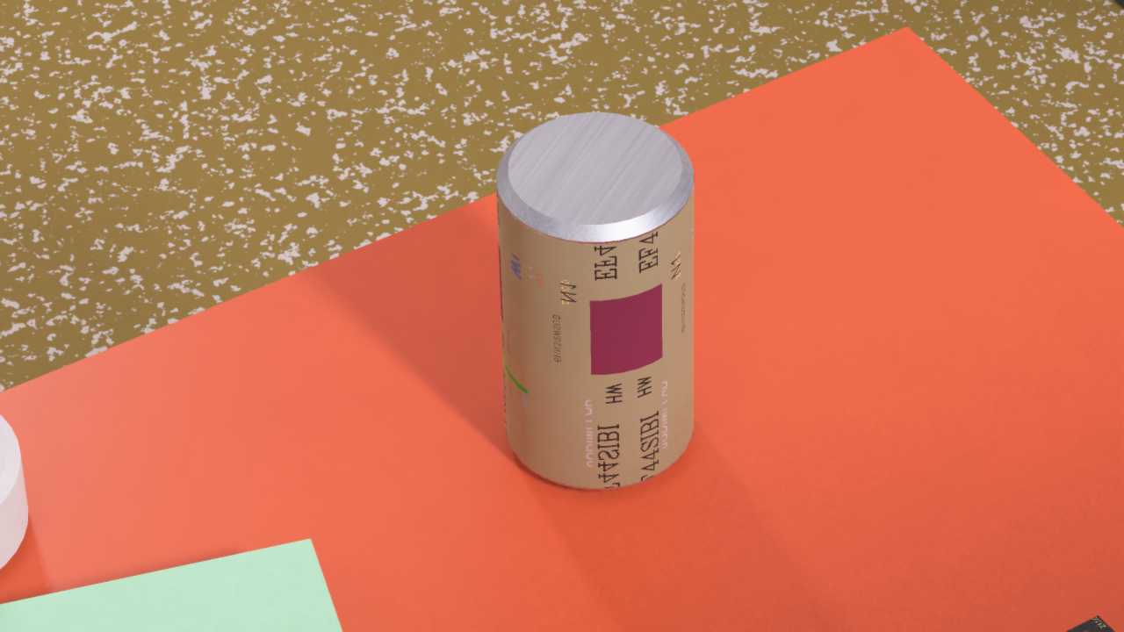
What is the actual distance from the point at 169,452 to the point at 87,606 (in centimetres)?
11.7

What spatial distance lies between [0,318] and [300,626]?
1380 mm

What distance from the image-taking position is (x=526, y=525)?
5.027ft

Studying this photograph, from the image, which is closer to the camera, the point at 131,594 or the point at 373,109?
the point at 131,594

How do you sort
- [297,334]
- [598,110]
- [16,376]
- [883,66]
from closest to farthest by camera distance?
[297,334] → [883,66] → [16,376] → [598,110]

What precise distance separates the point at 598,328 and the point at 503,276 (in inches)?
1.55

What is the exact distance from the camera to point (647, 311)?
4.884 feet

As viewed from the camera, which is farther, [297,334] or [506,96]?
[506,96]

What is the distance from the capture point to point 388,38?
9.840ft

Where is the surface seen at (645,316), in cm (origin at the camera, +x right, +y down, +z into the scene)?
(2.8, 0.0, 149.0)

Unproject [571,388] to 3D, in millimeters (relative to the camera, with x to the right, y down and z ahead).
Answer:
(3, 24, 1508)

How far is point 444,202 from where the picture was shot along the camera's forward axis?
9.426 ft

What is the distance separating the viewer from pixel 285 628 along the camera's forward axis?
1.447 metres

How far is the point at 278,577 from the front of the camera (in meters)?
1.465

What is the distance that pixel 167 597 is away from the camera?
1.459 m

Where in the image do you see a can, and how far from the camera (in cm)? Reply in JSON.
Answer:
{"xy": [597, 299], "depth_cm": 147.9}

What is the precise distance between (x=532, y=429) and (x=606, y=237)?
0.098 metres

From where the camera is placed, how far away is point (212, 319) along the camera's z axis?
63.51 inches
